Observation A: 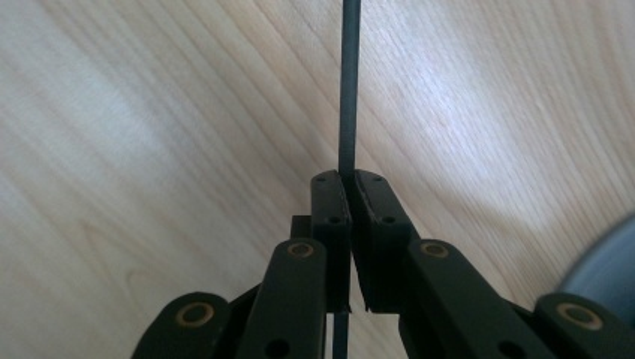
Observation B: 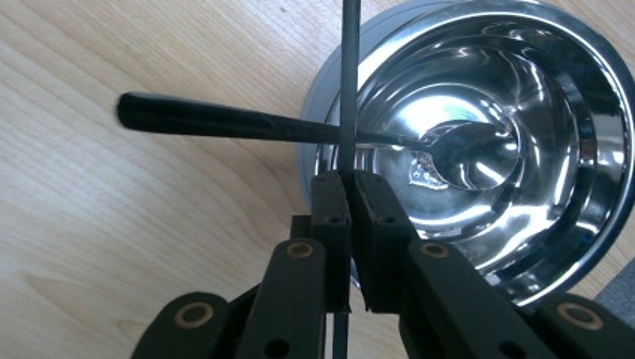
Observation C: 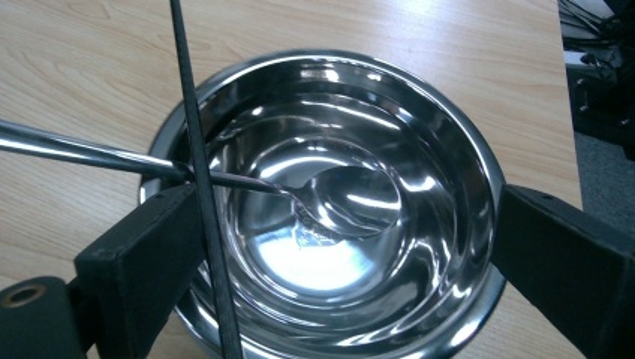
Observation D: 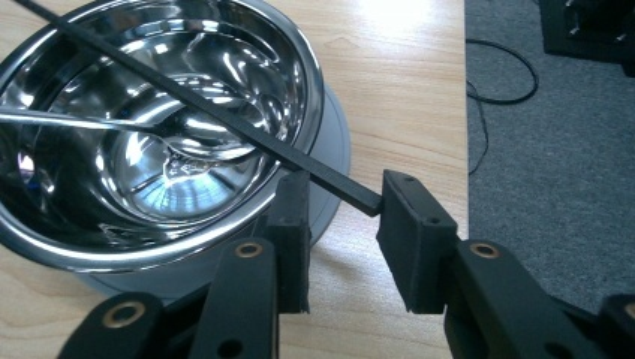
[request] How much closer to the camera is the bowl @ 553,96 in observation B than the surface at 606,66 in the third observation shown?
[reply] 1.106 meters
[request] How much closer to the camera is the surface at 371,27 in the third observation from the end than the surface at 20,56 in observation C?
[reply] 0.037 meters
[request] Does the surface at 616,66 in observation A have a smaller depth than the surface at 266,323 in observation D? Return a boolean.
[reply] false
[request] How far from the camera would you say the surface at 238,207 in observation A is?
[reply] 0.142 meters
